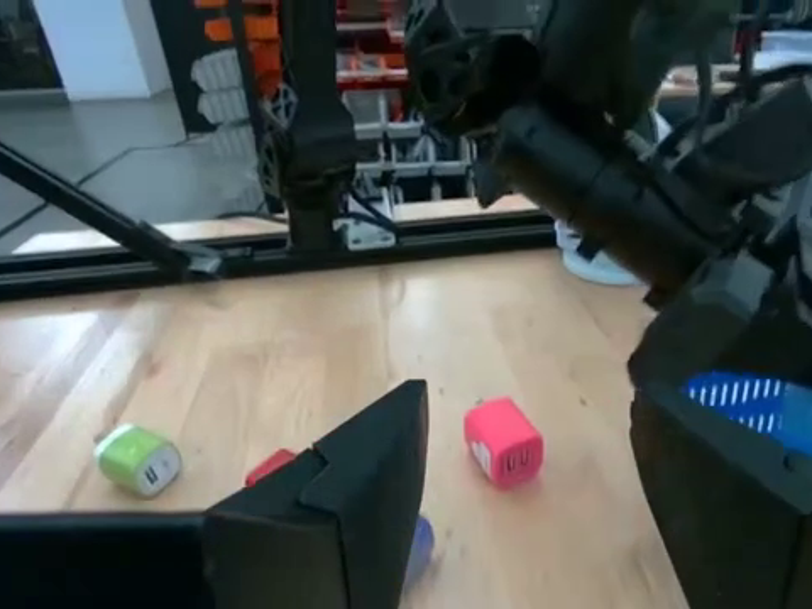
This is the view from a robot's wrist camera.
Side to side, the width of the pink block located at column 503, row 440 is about 1.5 in.
